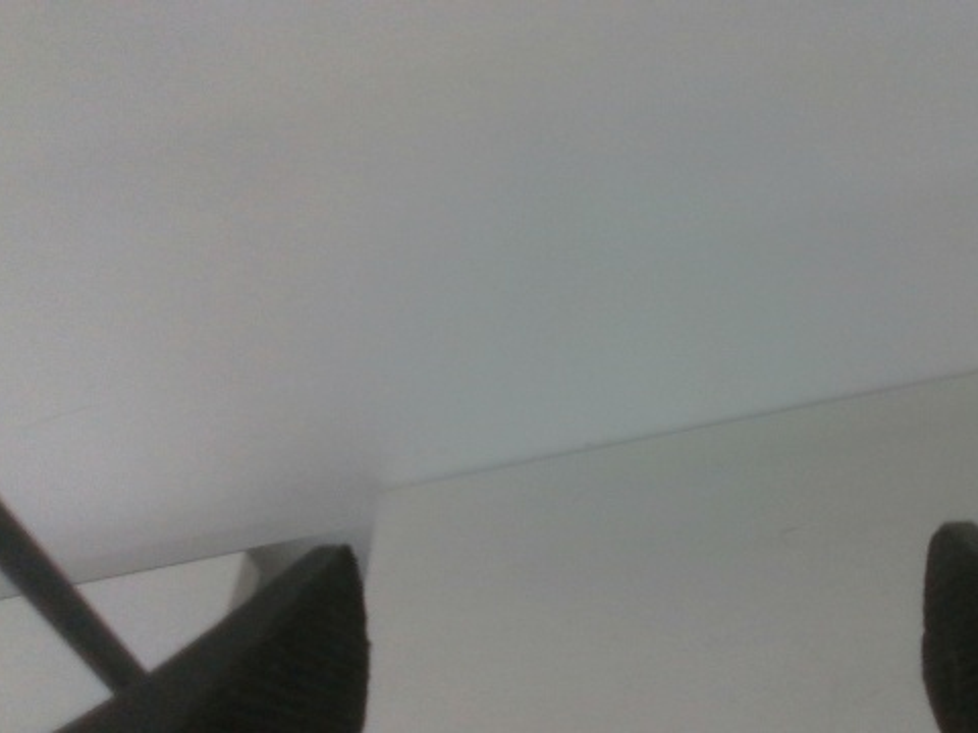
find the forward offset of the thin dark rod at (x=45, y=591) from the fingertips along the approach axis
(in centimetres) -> About 25.3 centimetres
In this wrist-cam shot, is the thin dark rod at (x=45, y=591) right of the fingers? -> No
